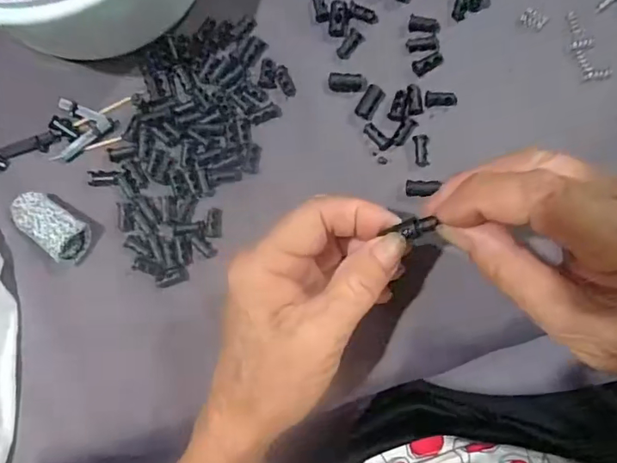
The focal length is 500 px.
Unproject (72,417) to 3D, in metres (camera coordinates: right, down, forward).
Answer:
(-0.135, 0.107, 0.283)

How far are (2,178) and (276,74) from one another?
17.3 centimetres

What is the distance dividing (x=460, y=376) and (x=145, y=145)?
26.9cm

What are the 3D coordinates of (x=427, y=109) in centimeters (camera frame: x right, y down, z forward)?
(6.8, -6.9, 28.4)

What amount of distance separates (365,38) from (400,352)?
7.04 inches

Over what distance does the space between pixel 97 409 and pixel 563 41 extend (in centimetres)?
33.5

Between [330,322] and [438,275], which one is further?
[438,275]

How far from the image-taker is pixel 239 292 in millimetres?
211

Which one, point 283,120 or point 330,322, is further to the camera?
point 283,120

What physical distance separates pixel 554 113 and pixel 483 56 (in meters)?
0.05

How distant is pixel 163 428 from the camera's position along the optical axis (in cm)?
27.6

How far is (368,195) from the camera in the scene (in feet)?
0.94

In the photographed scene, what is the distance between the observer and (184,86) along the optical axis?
0.956ft

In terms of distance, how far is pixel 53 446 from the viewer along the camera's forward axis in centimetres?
28.1

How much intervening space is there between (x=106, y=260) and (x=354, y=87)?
174mm

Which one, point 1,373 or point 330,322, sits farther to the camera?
point 1,373

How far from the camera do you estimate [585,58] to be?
0.910 feet

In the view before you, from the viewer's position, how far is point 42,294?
289 millimetres

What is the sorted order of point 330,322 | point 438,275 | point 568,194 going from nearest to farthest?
point 568,194
point 330,322
point 438,275

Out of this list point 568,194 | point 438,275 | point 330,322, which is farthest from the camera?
point 438,275

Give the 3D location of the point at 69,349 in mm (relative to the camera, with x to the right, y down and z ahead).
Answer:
(-138, 69, 287)

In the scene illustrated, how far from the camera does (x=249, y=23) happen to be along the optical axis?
0.962 feet

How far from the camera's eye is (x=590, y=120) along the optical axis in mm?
270
